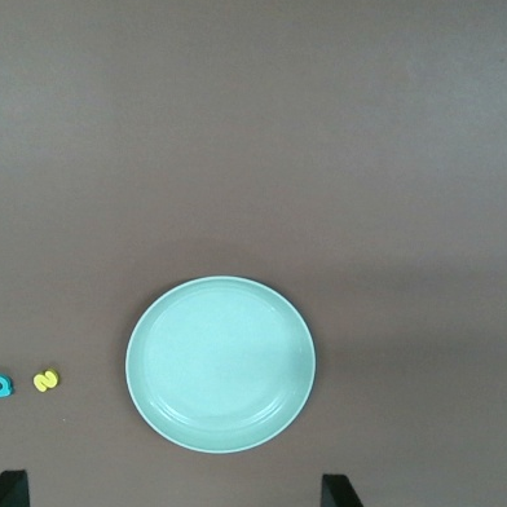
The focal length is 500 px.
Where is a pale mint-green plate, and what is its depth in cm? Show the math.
Position in the image: (219, 353)
Endpoints: (126, 364), (314, 364)
Apparent size = 314 - 126 = 188 px
True size: about 19.8 cm
Depth = focal length * true size / apparent size = 500 * 19.8 / 188 = 52.7 cm
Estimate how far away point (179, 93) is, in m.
0.476
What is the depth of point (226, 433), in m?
0.559
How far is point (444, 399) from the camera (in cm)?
57.1
